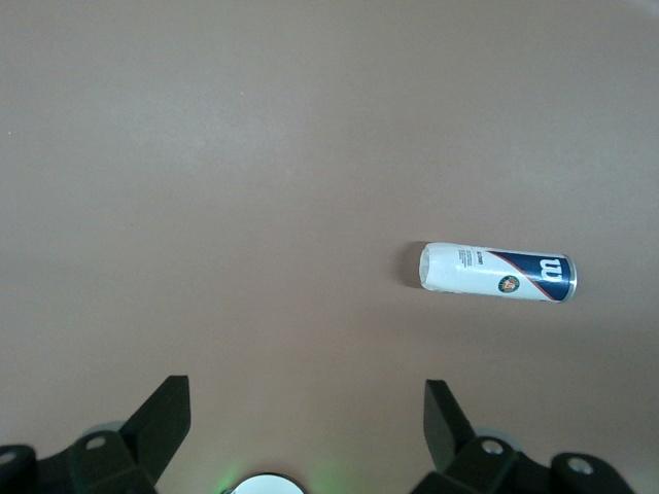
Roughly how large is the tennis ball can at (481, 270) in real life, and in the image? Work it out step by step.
Physical size ≈ 22.7 cm
Edges: (419, 265), (577, 280)
Size in the image = √((577 - 419)² + (280 - 265)²) = 159 px
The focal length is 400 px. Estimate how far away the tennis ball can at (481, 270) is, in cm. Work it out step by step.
Depth = focal length × physical size / size in the image = 400 × 22.7 / 159 = 57.1 cm
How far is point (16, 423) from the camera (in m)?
0.69
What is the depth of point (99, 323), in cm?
66.1
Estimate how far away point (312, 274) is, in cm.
64.7
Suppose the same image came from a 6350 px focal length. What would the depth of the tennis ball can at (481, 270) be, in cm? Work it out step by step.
Depth = focal length × physical size / size in the image = 6350 × 22.7 / 159 = 906.6 cm
